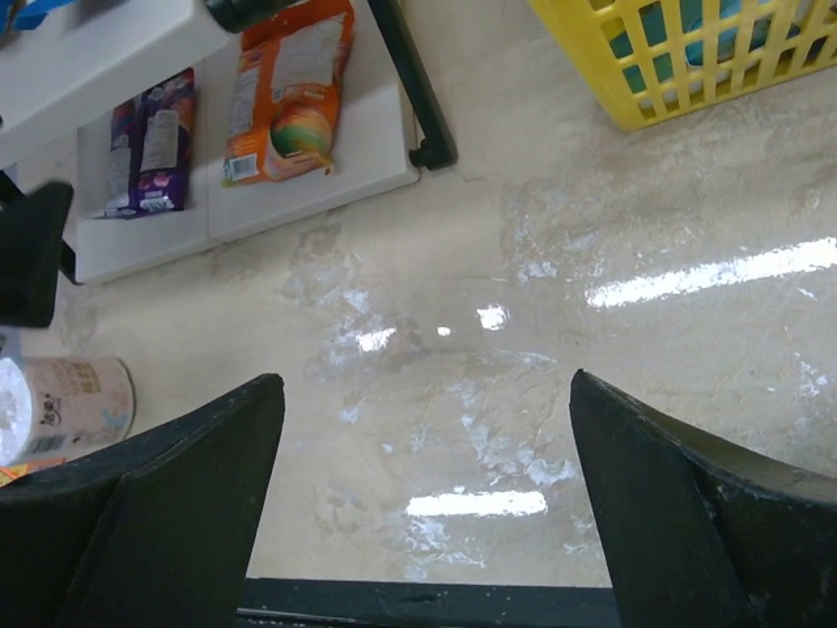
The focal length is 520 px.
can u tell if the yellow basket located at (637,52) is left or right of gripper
Right.
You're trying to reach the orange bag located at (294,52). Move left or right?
Left.
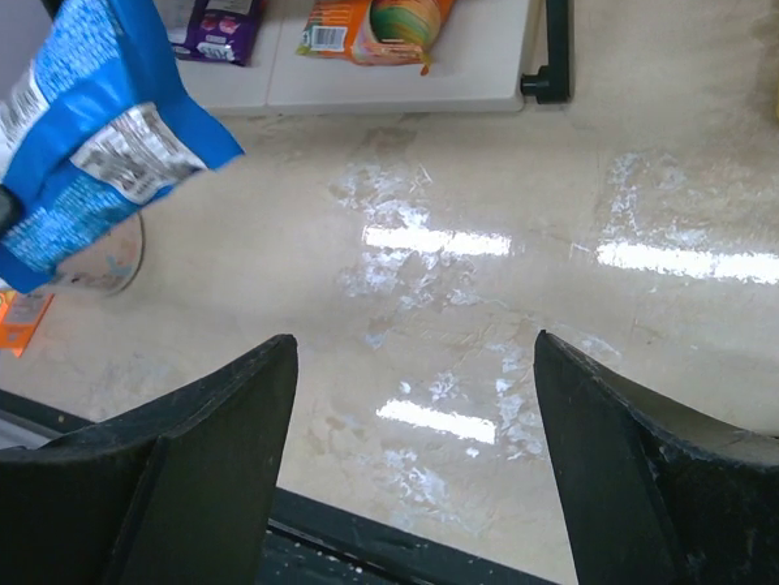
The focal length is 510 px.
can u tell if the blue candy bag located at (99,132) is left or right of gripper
Left.
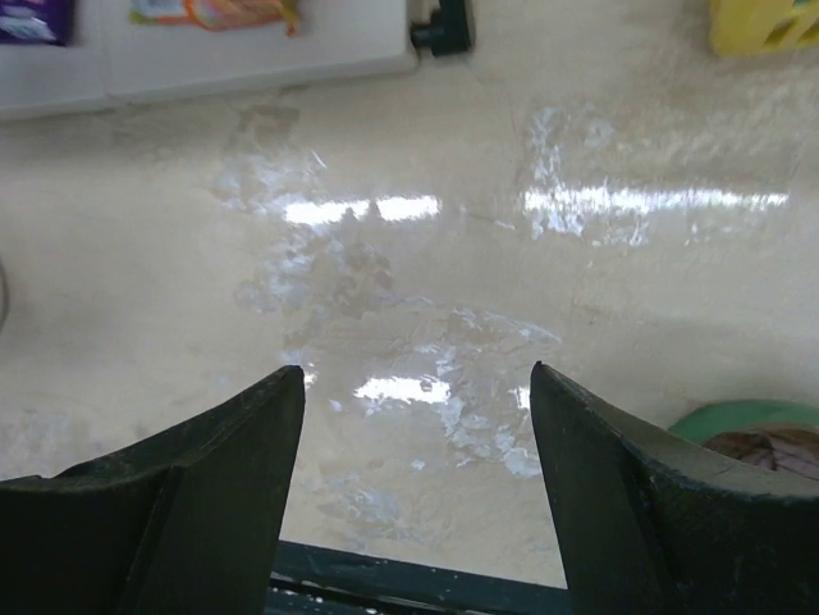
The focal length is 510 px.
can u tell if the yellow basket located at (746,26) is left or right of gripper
Right.
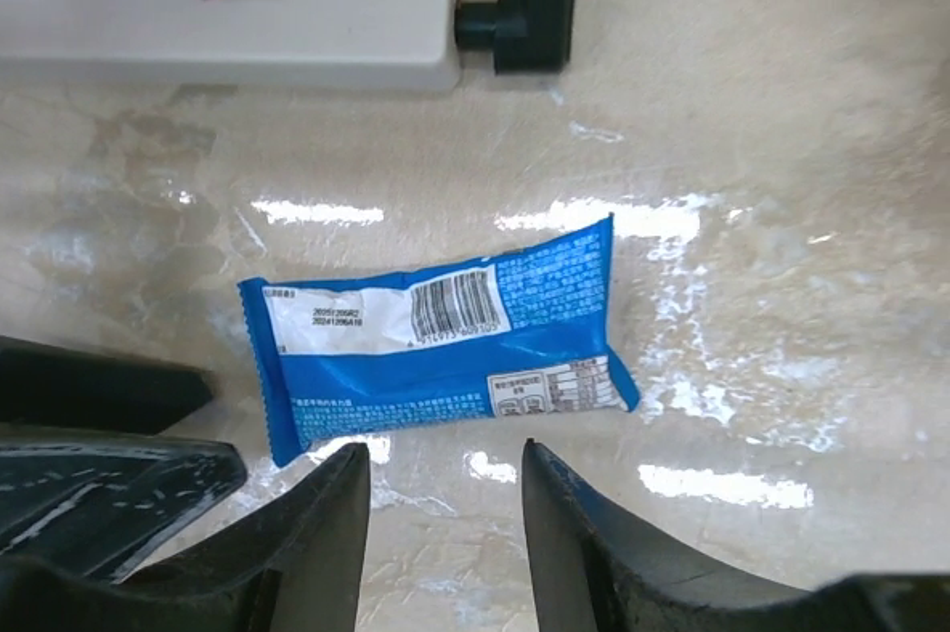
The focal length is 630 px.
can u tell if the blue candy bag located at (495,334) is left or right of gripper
Right.
